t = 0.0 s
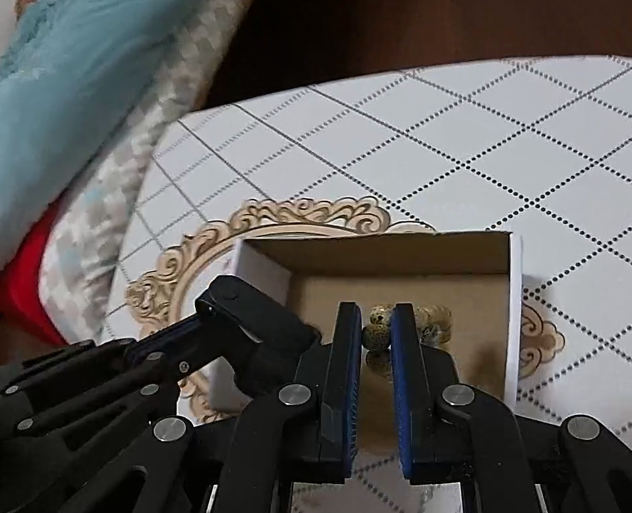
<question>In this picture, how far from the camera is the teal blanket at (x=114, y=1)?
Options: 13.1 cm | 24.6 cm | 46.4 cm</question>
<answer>46.4 cm</answer>
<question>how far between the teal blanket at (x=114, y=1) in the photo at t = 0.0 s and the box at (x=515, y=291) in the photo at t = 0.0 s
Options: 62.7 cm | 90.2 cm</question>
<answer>62.7 cm</answer>
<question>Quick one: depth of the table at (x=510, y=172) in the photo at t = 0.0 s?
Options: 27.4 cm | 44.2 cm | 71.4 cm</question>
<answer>27.4 cm</answer>
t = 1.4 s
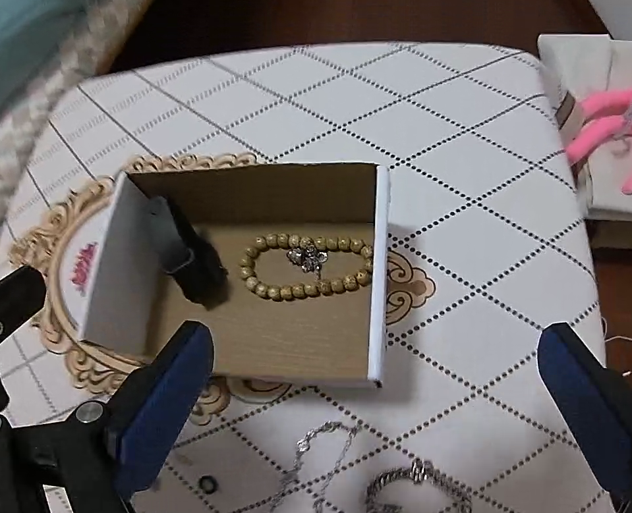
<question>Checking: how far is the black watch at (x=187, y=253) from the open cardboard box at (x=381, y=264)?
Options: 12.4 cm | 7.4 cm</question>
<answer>12.4 cm</answer>
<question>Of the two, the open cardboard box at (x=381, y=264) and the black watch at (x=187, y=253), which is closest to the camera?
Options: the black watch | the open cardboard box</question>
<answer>the open cardboard box</answer>
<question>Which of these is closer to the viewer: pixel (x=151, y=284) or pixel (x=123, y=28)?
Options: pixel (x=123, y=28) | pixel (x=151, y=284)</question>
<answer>pixel (x=151, y=284)</answer>
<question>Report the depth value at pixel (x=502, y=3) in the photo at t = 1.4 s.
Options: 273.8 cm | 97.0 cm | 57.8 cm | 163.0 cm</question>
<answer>97.0 cm</answer>
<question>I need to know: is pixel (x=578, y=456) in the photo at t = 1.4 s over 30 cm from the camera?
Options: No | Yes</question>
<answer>No</answer>
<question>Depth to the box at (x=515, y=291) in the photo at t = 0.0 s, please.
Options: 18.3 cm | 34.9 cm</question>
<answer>18.3 cm</answer>
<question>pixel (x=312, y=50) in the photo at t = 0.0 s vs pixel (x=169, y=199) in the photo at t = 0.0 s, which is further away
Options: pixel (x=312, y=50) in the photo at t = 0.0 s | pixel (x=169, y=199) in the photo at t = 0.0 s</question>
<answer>pixel (x=312, y=50) in the photo at t = 0.0 s</answer>
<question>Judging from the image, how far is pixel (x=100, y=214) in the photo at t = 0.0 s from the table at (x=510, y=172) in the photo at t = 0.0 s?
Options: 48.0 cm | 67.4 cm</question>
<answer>48.0 cm</answer>
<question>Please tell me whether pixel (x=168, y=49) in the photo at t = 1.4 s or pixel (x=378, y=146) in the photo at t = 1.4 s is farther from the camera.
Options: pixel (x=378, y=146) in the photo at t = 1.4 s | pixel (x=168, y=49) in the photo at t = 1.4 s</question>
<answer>pixel (x=168, y=49) in the photo at t = 1.4 s</answer>
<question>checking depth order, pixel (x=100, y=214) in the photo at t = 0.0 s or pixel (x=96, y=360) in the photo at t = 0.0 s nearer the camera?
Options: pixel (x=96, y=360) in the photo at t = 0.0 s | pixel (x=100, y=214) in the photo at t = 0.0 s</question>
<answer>pixel (x=96, y=360) in the photo at t = 0.0 s</answer>
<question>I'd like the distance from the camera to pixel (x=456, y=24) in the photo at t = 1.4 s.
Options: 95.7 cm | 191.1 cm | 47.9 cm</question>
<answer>95.7 cm</answer>
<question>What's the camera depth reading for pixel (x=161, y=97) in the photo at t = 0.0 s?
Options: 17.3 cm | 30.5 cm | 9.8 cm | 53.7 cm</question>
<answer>53.7 cm</answer>
